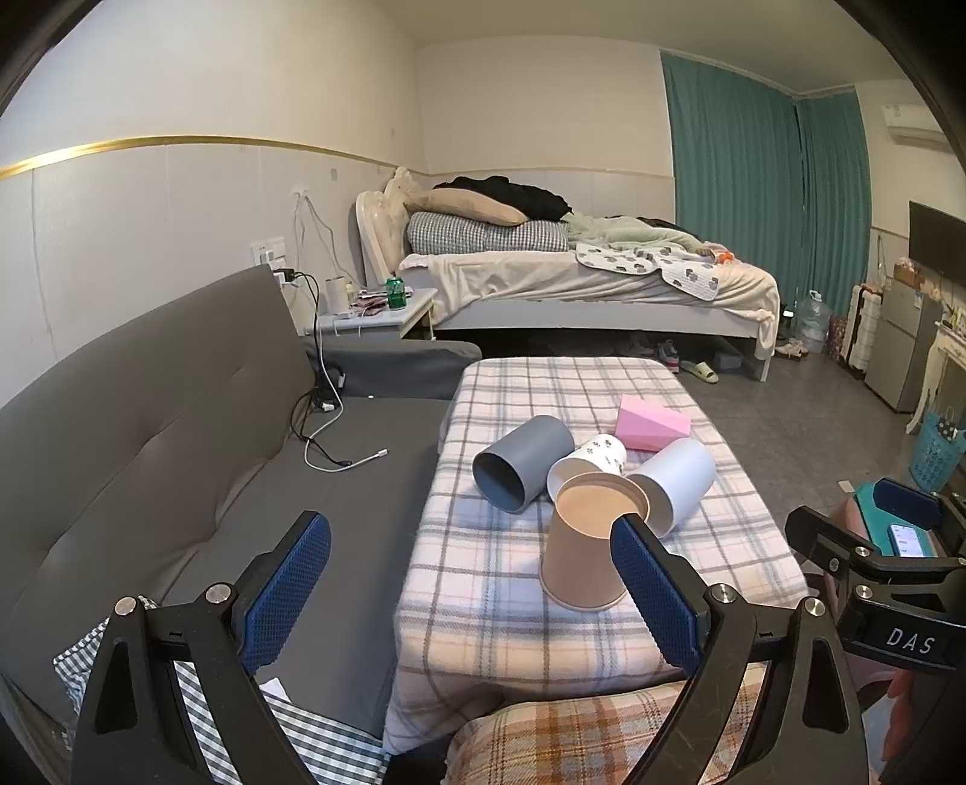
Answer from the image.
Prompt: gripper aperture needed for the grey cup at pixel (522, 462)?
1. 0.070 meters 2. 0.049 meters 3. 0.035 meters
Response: 1

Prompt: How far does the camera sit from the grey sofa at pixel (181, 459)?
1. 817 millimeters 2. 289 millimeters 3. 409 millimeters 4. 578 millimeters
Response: 4

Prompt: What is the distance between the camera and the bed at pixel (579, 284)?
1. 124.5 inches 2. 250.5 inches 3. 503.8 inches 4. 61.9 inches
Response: 4

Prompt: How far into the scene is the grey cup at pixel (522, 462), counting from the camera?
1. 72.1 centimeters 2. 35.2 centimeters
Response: 2

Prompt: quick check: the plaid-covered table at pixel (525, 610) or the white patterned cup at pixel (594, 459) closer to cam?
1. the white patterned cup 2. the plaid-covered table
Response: 2

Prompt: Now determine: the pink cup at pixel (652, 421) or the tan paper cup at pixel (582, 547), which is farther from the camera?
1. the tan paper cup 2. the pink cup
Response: 2

